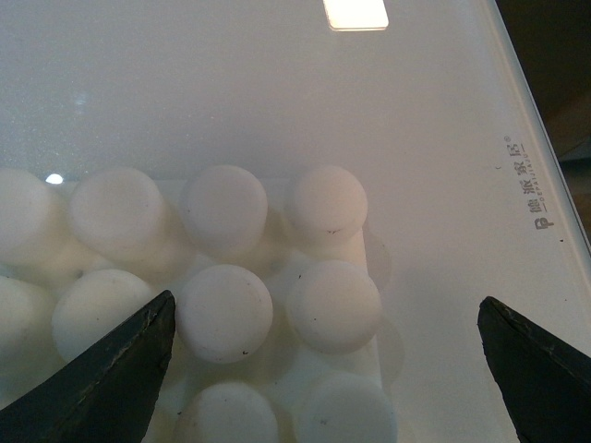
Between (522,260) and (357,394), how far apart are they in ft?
0.33

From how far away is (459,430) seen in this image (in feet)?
0.42

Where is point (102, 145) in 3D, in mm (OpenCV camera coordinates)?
(-79, -33, 150)

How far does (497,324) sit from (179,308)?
0.271 feet

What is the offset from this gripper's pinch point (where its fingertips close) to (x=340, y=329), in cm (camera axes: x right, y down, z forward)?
(0.5, 0.7, 0.5)

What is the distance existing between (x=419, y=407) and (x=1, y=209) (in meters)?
0.15

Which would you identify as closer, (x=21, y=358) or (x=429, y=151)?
(x=21, y=358)

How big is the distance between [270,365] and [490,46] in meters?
0.20

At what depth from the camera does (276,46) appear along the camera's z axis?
0.18 metres

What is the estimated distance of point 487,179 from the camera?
165 millimetres

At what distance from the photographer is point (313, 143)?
161 mm

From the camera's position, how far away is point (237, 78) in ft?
0.55

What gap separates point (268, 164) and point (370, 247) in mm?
55

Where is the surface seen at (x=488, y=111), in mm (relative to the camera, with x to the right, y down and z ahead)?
(95, -56, 179)

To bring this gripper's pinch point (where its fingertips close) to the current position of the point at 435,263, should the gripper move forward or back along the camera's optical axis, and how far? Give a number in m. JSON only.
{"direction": "forward", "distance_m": 0.048}

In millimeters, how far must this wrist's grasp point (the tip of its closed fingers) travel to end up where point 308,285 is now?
10

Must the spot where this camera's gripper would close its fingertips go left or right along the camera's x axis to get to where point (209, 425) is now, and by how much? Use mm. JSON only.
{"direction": "left", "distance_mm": 30}

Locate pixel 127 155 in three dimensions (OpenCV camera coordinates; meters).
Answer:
(-0.068, -0.029, 0.149)

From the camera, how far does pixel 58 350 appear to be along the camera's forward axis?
3.74 inches

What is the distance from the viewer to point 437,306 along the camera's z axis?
0.14 m

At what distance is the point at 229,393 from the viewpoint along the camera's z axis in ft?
0.32

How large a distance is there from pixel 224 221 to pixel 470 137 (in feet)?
0.42

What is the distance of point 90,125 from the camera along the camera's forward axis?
0.499 feet

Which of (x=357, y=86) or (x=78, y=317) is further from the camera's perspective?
(x=357, y=86)
